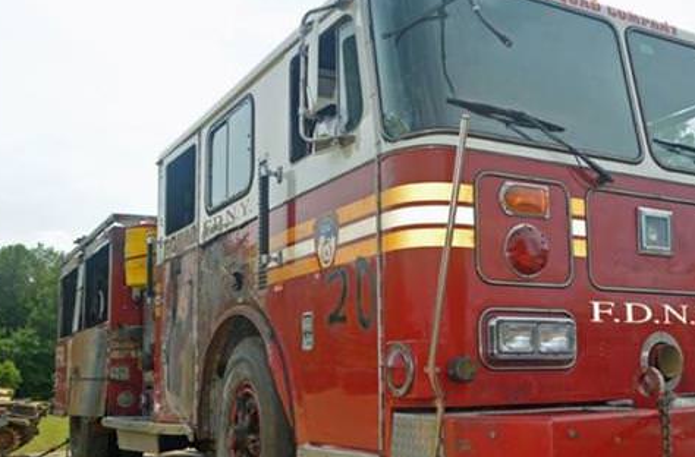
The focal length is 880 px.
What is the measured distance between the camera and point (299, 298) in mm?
4402

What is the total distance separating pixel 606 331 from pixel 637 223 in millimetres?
554

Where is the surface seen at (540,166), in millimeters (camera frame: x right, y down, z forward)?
(826, -267, 3727)

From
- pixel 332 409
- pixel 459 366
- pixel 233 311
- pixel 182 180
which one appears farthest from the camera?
pixel 182 180

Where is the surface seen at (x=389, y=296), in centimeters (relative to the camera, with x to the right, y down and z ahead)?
(17, 28, 357)

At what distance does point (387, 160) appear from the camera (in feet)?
12.1

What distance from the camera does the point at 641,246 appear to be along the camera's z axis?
12.9 feet

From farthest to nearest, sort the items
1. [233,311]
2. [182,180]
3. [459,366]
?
1. [182,180]
2. [233,311]
3. [459,366]

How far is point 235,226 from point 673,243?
263 cm

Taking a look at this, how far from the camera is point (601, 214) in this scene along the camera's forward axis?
151 inches

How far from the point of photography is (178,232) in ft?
21.8

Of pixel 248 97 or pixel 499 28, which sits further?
pixel 248 97

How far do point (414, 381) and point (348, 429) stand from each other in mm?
564

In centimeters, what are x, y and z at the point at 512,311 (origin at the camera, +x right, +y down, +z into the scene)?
(67, 33, 350)

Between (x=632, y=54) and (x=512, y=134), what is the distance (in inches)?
42.9

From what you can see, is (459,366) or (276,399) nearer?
(459,366)

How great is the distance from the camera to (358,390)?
12.4 ft

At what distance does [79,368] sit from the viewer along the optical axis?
29.4ft

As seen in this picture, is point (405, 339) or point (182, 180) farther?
point (182, 180)

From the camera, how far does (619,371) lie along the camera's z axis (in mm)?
3743

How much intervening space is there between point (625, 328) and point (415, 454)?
1177 mm

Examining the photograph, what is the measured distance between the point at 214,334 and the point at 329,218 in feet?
5.14

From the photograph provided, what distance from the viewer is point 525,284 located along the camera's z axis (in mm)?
3560
